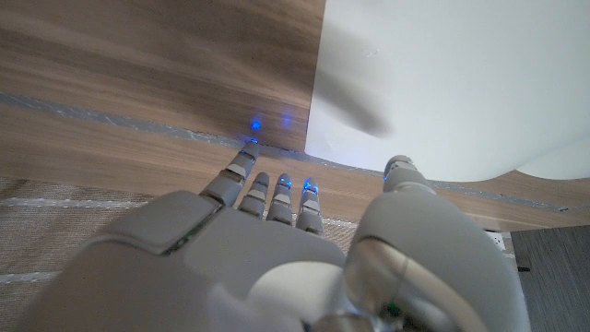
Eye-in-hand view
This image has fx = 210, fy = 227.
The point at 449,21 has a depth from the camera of 0.100 metres.
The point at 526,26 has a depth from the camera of 0.101 metres.
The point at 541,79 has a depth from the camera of 0.128 metres.
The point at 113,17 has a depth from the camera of 0.103 metres.
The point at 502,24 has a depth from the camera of 0.100 metres.
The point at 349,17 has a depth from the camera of 0.099 metres.
